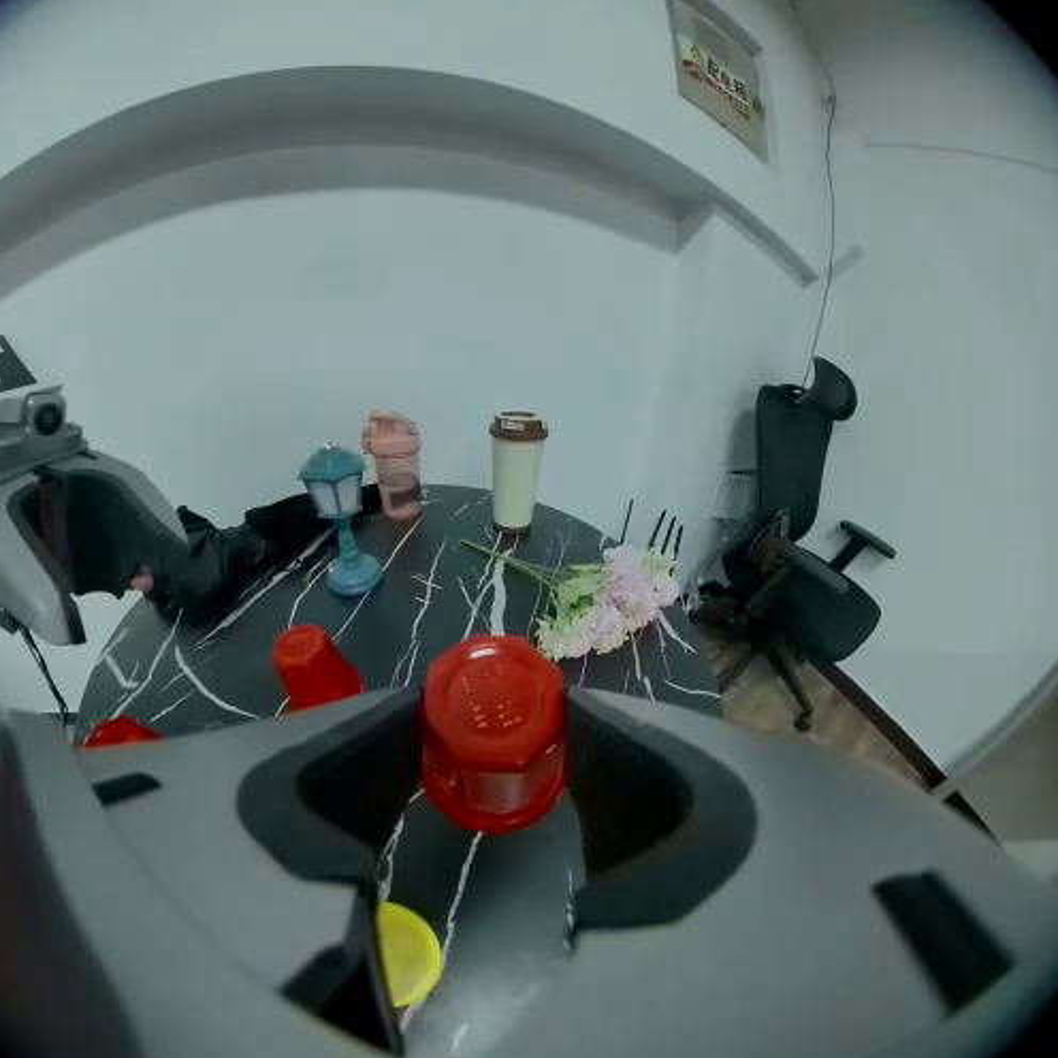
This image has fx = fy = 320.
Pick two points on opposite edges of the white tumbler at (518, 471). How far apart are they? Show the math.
Actual span ~ 19.7 cm
Edges: (518, 412), (518, 534)
Span in the image = 534 - 412 = 122 px
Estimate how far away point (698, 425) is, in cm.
86.4
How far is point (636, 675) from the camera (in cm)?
30.9
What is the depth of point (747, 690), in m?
0.967
